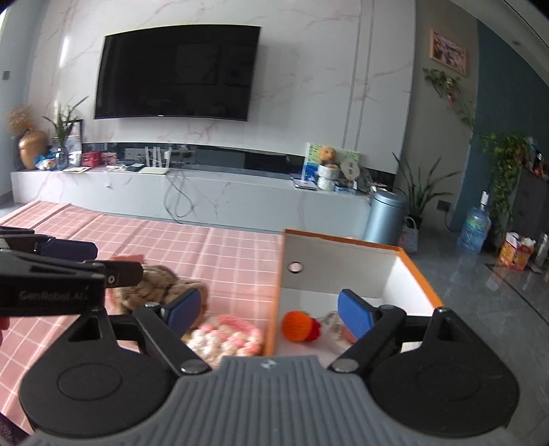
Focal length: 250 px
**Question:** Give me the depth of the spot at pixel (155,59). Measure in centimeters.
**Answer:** 135.1 cm

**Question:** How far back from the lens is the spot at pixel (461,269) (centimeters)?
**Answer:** 152.0 cm

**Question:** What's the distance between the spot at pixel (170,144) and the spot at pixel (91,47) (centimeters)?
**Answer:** 122.2 cm

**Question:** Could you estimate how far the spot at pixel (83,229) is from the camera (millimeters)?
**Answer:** 542 mm

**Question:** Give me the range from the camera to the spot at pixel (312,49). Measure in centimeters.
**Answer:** 145.3 cm

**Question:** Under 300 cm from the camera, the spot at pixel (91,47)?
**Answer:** yes

